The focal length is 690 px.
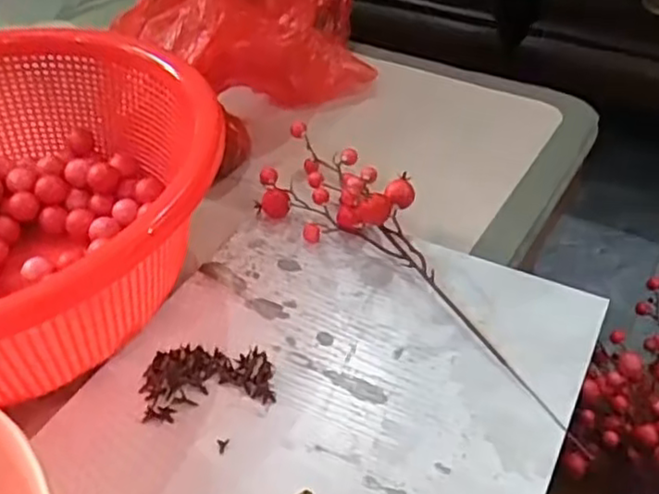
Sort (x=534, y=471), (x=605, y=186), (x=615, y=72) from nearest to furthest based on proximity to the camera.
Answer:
(x=534, y=471) → (x=615, y=72) → (x=605, y=186)

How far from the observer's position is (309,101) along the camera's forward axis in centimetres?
70.2

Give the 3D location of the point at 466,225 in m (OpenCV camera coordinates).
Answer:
(0.139, -0.022, 0.703)

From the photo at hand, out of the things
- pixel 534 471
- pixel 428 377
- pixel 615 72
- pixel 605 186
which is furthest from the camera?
pixel 605 186

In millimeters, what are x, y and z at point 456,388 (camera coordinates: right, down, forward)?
(78, 87, 425)

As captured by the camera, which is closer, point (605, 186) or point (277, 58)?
point (277, 58)

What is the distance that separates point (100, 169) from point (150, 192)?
1.71 inches

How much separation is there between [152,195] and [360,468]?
0.274 meters

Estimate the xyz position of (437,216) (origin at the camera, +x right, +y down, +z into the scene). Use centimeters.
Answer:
(11.1, -3.1, 71.2)

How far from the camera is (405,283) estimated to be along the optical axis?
496 mm

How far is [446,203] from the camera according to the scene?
2.320 ft

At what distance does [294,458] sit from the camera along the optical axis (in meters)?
0.394

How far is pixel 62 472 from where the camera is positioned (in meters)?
0.390

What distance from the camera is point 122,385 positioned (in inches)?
17.08

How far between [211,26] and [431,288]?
28.0 centimetres

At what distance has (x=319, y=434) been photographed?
1.329ft

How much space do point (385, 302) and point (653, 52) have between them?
36.91 inches

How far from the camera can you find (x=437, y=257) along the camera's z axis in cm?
50.2

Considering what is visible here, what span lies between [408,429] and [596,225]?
1.097m

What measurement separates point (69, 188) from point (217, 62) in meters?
0.173

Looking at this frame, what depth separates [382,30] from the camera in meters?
1.344

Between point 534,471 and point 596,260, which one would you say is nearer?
point 534,471

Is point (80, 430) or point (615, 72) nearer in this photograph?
point (80, 430)
